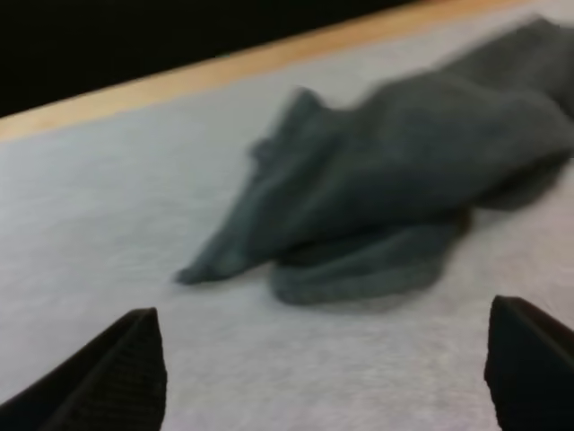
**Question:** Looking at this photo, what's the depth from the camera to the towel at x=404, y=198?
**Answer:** 35.4 centimeters

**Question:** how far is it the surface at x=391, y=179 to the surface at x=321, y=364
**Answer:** 13.5 centimeters

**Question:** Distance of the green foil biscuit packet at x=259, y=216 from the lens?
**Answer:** I'd need a view that shows the green foil biscuit packet, and this one doesn't.

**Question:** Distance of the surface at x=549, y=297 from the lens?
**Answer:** 33.3 centimeters

